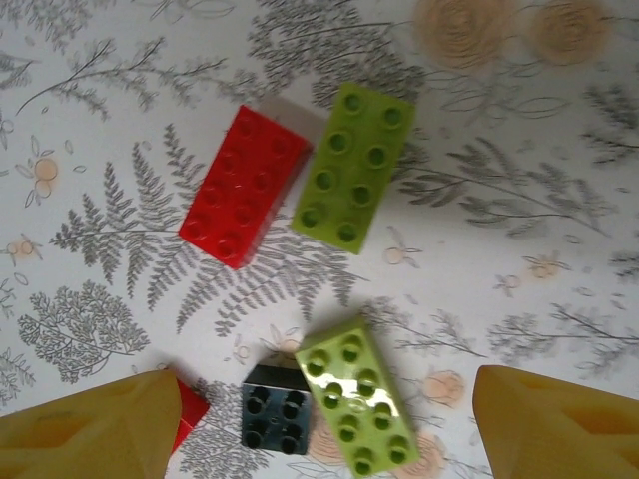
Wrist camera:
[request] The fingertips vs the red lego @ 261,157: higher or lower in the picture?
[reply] lower
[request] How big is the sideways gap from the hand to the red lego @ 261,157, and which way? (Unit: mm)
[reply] 26mm to the left
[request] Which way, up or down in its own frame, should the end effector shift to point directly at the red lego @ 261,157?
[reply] up
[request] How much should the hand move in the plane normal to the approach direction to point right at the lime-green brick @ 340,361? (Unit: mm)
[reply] 7mm to the right, then 45mm down
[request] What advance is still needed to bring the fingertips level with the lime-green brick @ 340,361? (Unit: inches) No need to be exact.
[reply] 2in
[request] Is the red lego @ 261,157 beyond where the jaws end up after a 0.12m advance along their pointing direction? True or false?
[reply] false
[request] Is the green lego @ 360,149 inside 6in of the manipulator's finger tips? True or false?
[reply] true
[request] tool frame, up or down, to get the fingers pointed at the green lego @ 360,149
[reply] up
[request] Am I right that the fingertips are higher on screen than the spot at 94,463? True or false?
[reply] true
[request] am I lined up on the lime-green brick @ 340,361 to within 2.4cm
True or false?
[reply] false
